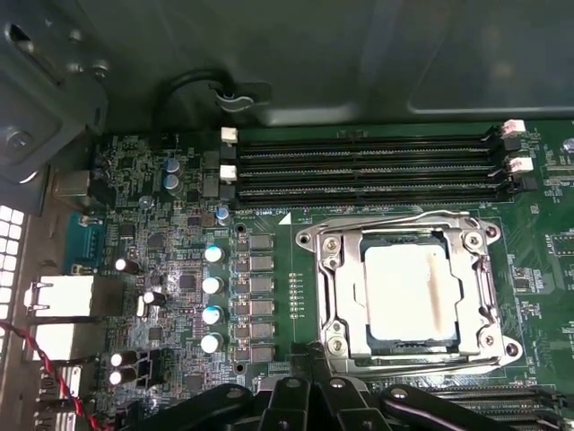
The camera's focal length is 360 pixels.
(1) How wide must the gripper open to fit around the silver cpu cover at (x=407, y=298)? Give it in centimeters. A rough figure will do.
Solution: 8 cm
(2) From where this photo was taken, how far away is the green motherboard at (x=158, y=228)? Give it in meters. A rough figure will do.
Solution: 0.18 m
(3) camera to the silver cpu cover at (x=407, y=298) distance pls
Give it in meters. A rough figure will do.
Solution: 0.16 m
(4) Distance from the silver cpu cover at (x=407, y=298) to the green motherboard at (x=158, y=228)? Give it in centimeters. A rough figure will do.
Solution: 13 cm
